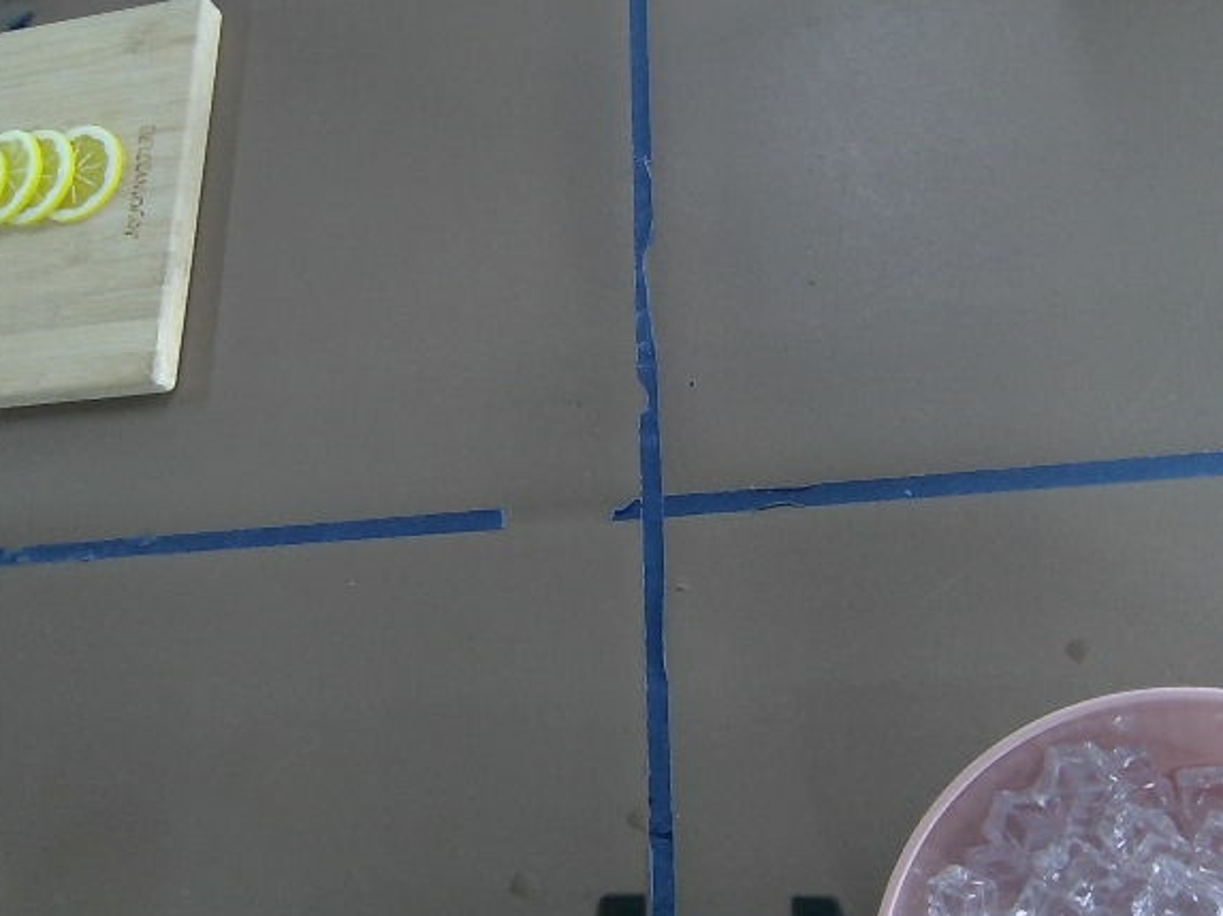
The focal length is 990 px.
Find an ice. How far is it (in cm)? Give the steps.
Location: (963, 899)
Edge pixels: (929, 901), (995, 901)
Size in the image = 995 - 929 = 66 px
Real size ~ 2.3 cm
Depth = focal length * real size / size in the image = 990 * 2.3 / 66 = 34.5 cm
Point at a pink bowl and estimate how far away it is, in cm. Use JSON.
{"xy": [1181, 724], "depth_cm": 32.1}
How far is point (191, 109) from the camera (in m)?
0.560
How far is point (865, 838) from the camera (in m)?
0.397
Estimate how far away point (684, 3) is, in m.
0.527
